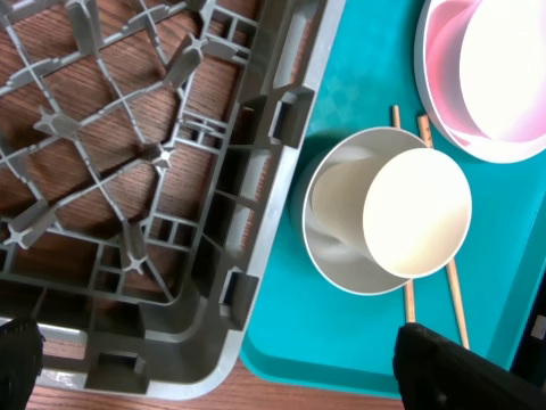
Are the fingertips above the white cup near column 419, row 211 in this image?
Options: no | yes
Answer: no
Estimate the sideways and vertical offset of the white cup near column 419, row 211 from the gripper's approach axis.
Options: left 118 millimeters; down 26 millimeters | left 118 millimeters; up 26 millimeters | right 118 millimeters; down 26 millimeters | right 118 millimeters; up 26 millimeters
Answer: right 118 millimeters; down 26 millimeters
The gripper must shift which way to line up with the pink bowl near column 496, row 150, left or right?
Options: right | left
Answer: right
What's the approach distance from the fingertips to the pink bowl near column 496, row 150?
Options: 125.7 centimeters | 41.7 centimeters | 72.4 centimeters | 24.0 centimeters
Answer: 24.0 centimeters
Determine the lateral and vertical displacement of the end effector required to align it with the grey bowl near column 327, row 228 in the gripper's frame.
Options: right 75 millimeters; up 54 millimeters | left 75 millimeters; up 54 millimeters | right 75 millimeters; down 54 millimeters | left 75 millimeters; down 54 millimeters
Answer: right 75 millimeters; down 54 millimeters
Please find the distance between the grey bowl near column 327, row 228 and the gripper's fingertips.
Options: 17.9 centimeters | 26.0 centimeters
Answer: 17.9 centimeters
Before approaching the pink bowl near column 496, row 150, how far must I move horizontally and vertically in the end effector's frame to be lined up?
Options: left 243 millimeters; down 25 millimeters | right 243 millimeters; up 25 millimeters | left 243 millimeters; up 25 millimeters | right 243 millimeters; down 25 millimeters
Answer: right 243 millimeters; down 25 millimeters
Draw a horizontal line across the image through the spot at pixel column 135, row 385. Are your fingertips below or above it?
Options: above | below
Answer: above
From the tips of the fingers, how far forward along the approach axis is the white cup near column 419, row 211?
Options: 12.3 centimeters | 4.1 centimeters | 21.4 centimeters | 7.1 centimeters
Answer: 12.3 centimeters
